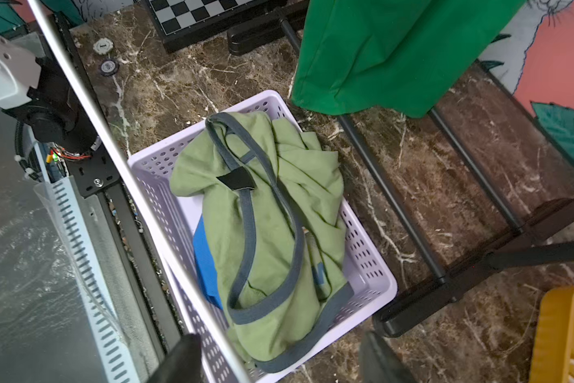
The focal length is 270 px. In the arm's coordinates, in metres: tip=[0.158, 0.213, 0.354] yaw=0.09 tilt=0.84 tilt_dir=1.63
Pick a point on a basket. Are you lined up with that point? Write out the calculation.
Basket: at (178, 212)
Where the gripper would land if lowered vertically: (269, 319)
Error right in the image ≈ -0.155 m
Error up in the image ≈ 0.148 m
Image right, in the arm's axes = (cos(yaw), sin(yaw)) = (cos(0.09), sin(0.09)) = (0.996, 0.090)
Image up, in the arm's axes = (-sin(yaw), cos(yaw)) = (-0.090, 0.996)
Move = error right · image right + error up · image up = -0.155 · (0.996, 0.090) + 0.148 · (-0.090, 0.996) = (-0.168, 0.133) m
Target = tip + move = (0.158, 0.213) + (-0.168, 0.133) = (-0.010, 0.346) m
Length of the move = √((-0.168)² + 0.133²) = 0.214 m
Lined up (within 0.02 m)? 0.214 ≥ 0.02, so no
